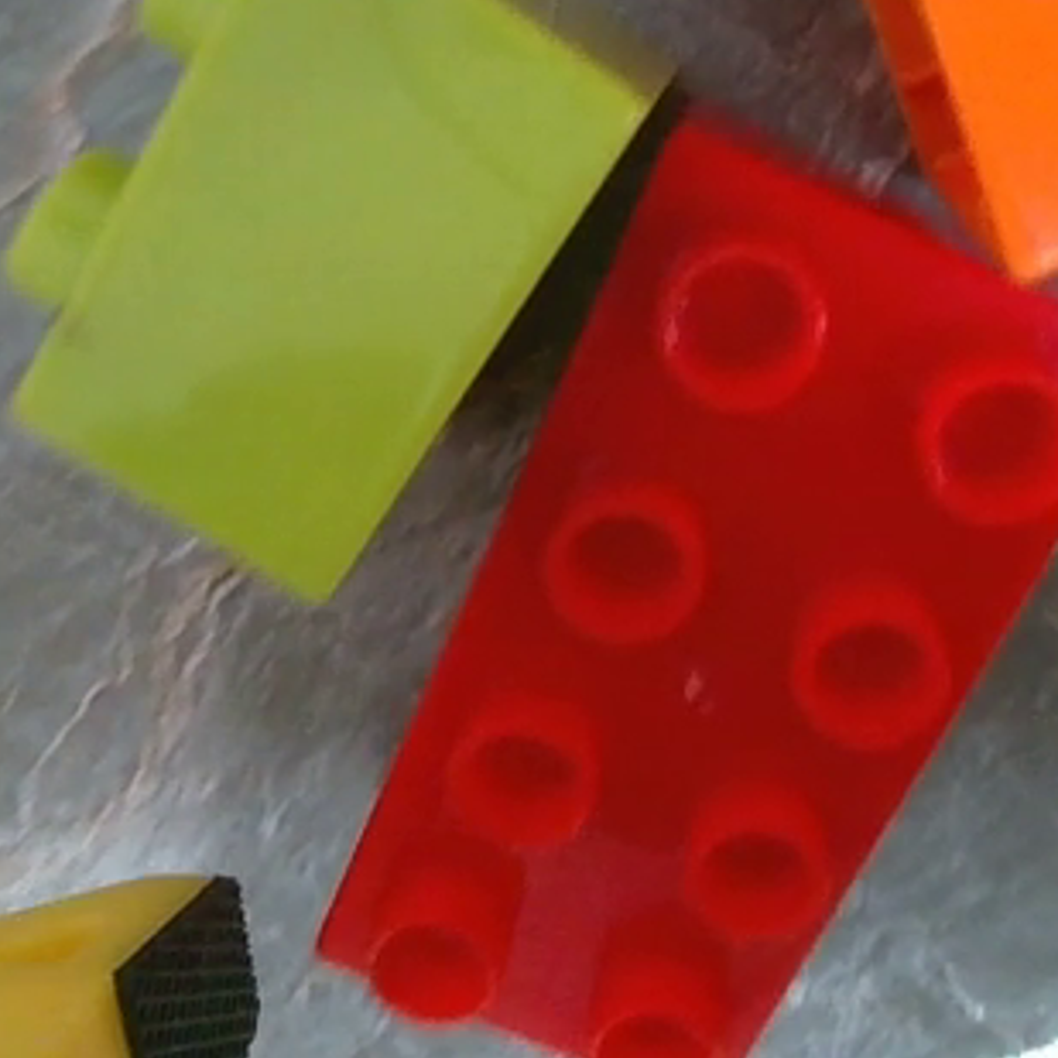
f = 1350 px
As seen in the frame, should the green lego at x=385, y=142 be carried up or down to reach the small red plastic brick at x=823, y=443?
Down.
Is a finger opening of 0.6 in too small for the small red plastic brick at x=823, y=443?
Yes.
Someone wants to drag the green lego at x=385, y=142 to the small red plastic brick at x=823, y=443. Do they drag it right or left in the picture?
Right.
